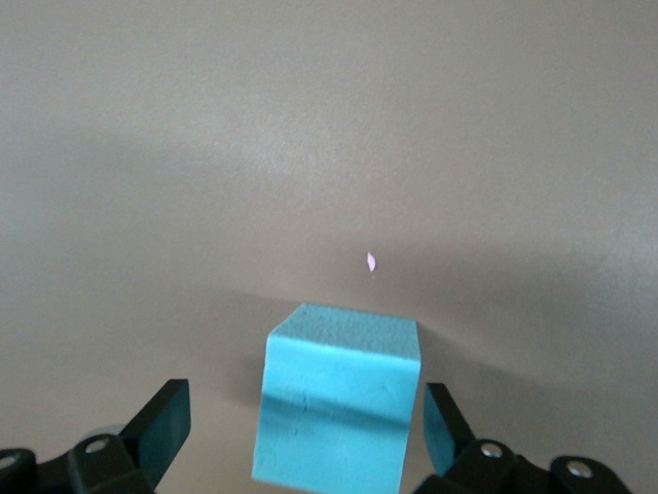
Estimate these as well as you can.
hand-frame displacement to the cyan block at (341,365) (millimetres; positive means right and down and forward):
(+14, -20, -12)
